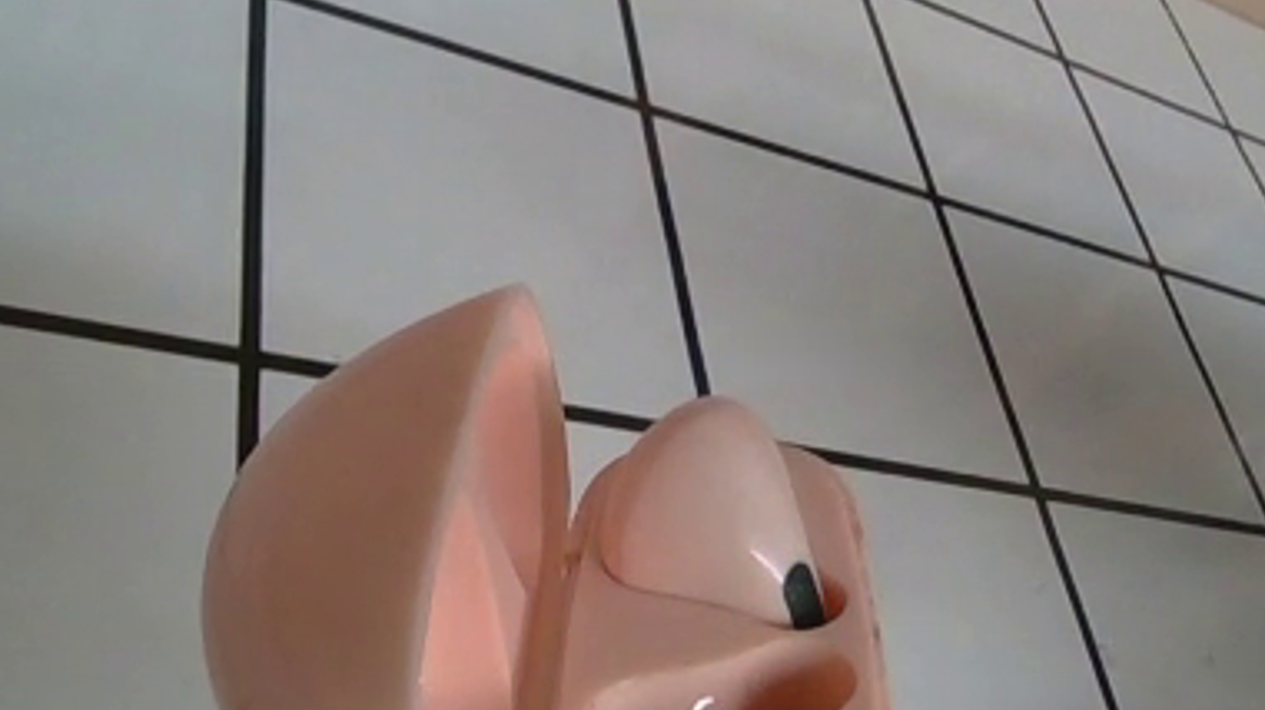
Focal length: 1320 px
Give me the depth of the lid at x=393, y=529.
Answer:
2.9 inches
For a two-finger grasp, how wide is the seated earbud?
Answer:
0.5 inches
How far does the camera sit from the pale pink charging case?
Answer:
2.9 inches
